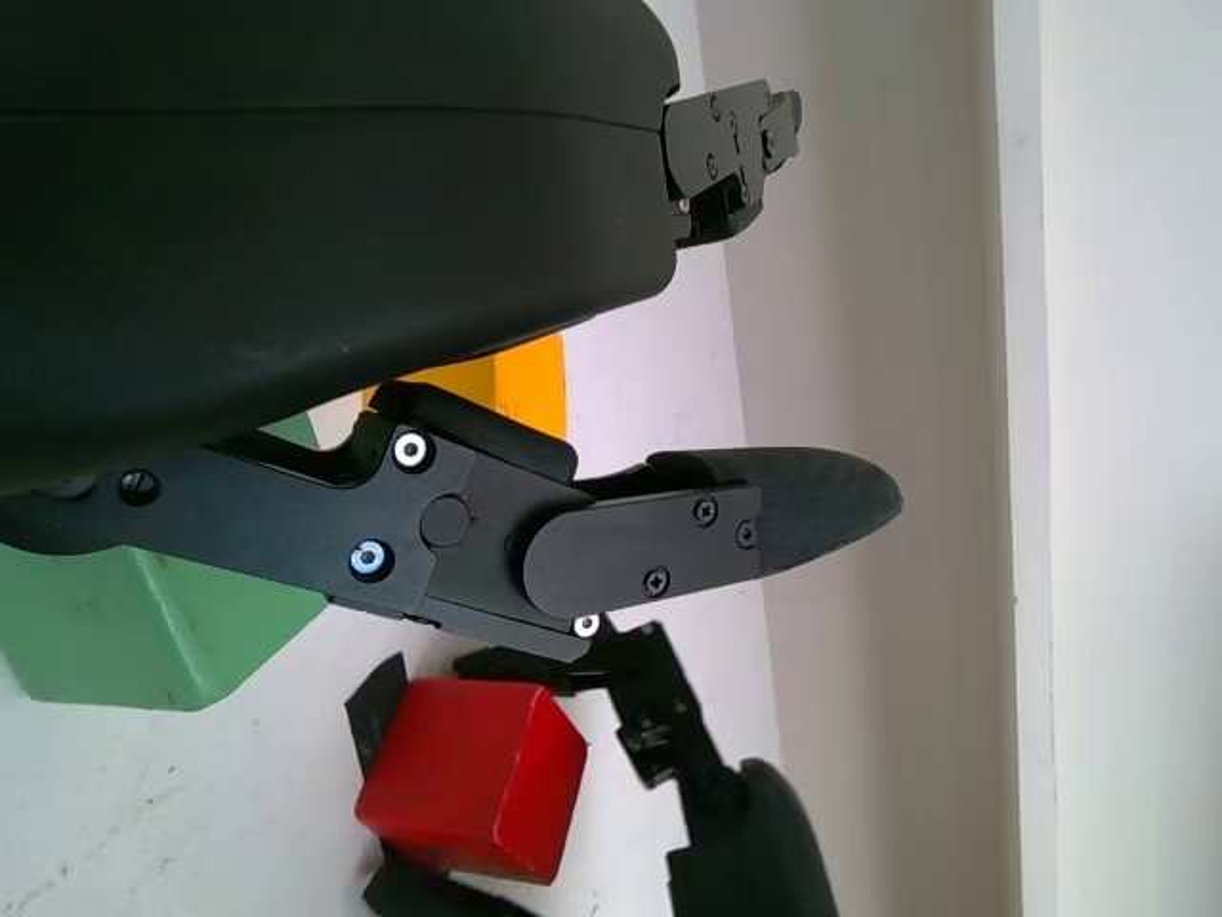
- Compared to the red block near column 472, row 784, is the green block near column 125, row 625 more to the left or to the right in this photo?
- left
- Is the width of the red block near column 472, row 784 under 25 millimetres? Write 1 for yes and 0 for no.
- 0
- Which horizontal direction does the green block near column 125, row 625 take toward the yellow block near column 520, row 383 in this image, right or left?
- right
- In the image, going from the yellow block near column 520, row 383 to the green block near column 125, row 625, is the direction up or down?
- down
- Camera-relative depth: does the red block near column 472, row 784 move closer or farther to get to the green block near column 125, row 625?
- closer
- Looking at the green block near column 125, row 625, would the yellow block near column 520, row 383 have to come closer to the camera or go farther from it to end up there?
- closer
